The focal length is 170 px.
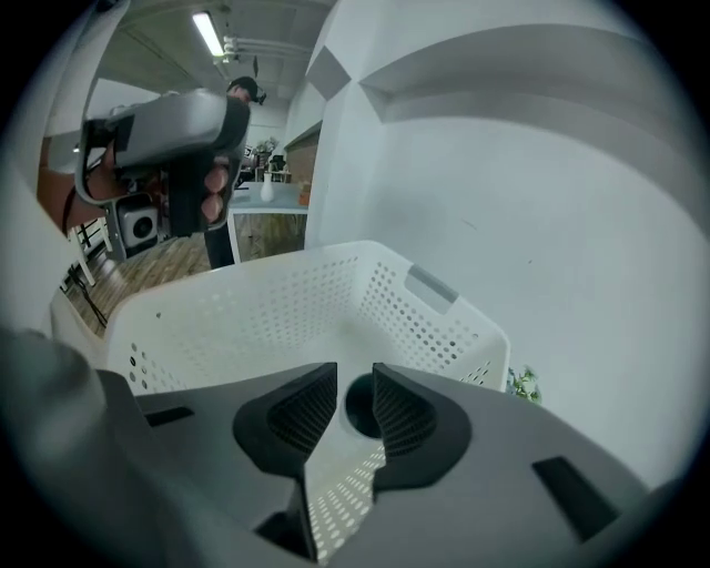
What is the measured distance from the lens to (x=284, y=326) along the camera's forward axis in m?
0.244

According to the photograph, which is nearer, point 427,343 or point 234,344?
point 234,344

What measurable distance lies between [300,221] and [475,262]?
247.3cm

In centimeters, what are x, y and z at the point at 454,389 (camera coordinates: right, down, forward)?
(4.8, 5.3, 6.3)

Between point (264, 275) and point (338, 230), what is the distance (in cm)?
80.9

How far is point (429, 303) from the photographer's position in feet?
0.765

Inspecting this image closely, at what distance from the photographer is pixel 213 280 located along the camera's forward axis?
140 mm

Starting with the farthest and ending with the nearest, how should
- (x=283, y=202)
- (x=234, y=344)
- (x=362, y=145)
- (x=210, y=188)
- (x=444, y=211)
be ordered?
(x=283, y=202)
(x=362, y=145)
(x=444, y=211)
(x=234, y=344)
(x=210, y=188)

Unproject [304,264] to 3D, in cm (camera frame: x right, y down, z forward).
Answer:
(-6.3, -1.7, 21.2)

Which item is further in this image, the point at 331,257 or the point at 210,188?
the point at 331,257

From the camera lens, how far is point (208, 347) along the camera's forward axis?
16.5 centimetres

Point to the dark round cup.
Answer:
(359, 407)

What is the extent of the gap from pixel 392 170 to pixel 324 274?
61.6 cm

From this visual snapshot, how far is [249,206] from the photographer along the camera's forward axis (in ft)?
3.546

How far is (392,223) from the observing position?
0.665m

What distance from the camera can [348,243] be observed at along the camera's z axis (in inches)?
9.89

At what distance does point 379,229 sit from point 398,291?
536mm

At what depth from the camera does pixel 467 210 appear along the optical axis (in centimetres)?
37.4
